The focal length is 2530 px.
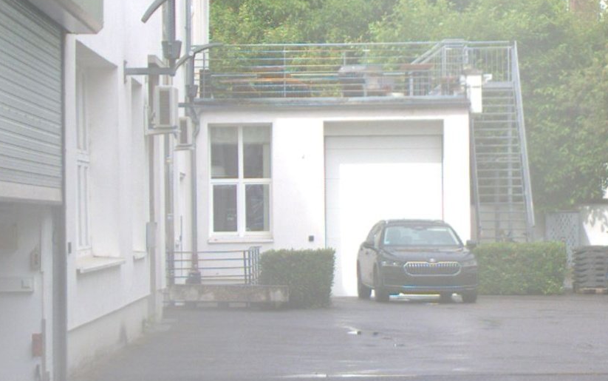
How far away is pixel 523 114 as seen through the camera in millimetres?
62851

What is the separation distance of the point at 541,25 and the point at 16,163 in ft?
149

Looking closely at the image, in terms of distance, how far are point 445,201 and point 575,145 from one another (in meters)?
10.6

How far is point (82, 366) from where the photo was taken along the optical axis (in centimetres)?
2248

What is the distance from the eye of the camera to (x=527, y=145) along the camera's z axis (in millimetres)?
62488

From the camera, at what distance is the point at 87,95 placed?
22749 millimetres

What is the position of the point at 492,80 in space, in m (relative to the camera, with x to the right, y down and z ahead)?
(3.83, -2.23, 51.77)

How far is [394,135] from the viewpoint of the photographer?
5239 cm

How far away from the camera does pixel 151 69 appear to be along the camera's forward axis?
29888 millimetres

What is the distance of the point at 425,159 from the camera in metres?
52.4

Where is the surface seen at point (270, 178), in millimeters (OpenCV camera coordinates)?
(-685, -241, 52155)

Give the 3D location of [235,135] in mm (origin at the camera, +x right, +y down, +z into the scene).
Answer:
(-1422, -1138, 52341)

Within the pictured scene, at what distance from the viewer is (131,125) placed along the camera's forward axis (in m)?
28.1

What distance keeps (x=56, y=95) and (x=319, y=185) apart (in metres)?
31.5

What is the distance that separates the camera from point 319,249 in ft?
170
